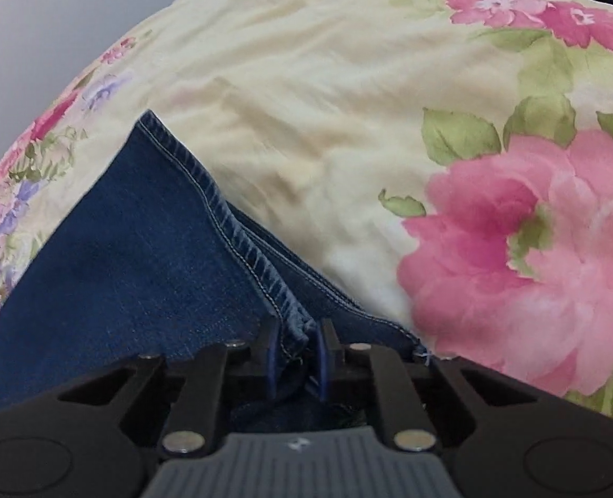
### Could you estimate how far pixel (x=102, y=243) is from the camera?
Roughly 0.216 meters.

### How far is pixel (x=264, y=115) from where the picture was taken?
0.269 meters or so.

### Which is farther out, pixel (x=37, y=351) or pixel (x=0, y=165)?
Pixel (x=0, y=165), I'd say.

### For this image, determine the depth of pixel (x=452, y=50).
Close to 0.207 meters.

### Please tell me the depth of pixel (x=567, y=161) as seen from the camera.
0.156 meters from the camera.

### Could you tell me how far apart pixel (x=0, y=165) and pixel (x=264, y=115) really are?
Close to 0.610 meters.

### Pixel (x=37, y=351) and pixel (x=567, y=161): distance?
Roughly 0.333 meters in a straight line.

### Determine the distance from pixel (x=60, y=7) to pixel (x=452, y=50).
Looks like 1.681 meters.

